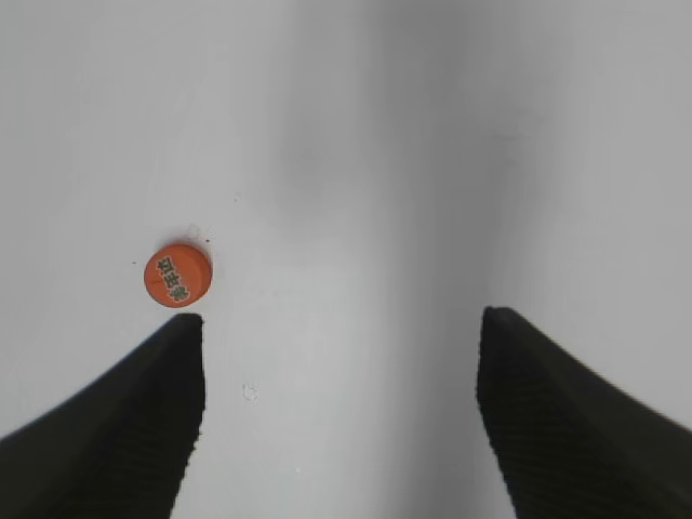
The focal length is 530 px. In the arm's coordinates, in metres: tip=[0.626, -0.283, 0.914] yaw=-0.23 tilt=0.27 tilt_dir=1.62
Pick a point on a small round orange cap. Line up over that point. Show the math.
Small round orange cap: at (178, 270)
Where the gripper would land: (359, 246)
Offset right in the image: about -0.084 m
Offset up in the image: about -0.010 m
Image right, in the arm's axes = (cos(yaw), sin(yaw)) = (cos(-0.23), sin(-0.23)) = (0.974, -0.228)
Image up, in the arm's axes = (-sin(yaw), cos(yaw)) = (0.228, 0.974)
Move = offset right * image right + offset up * image up = -0.084 * (0.974, -0.228) + (-0.010) * (0.228, 0.974) = (-0.084, 0.009) m
New position = tip + move = (0.626, -0.283) + (-0.084, 0.009) = (0.542, -0.274) m
Length of the move = sqrt((-0.084)^2 + 0.009^2) = 0.084 m
Already lined up (within 0.02 m)? 0.084 >= 0.02, so no
